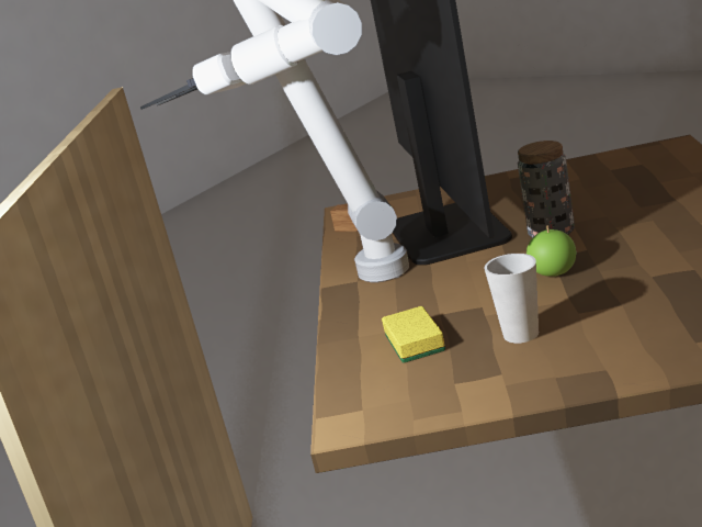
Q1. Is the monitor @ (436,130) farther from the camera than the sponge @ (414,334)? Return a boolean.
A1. true

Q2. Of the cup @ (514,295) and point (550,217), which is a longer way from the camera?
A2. point (550,217)

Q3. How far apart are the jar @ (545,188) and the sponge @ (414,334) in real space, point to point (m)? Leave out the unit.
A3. 0.37

